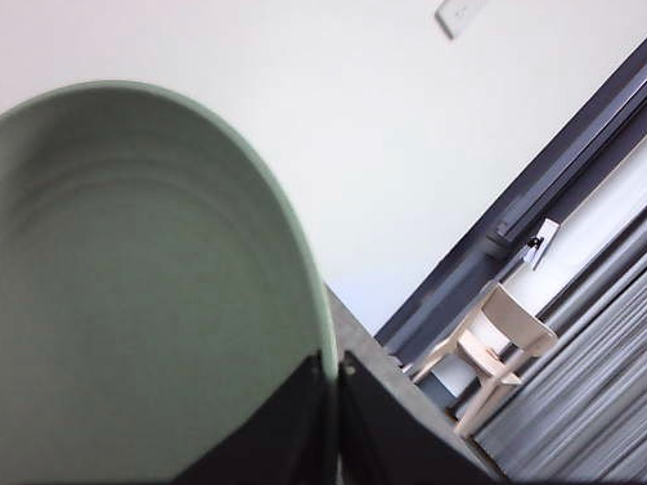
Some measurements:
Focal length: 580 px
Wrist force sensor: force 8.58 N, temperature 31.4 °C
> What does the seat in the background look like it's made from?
It seems to be made of pale wood.
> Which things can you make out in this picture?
I can make out a rounded green plate-like object, a white wall with a small white fitting, a wooden chair, a dark frame, grey curtain-like folds and blurry dark shapes at the bottom.
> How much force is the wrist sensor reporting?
8.58 N
> Quick check: how far is the green plate at [103, 331] from point [139, 133]? [inches] A rough figure will do.
approx. 3 inches
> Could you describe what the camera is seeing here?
A smooth, grey-green rounded object, like a plate or tray, fills much of the left side, very close to the camera. Behind it the room appears tilted, with a plain white wall, a light wooden chair, a dark frame and grey curtain-like folds on the right. Some blurry dark shapes, perhaps parts of the gripper, show at the bottom.
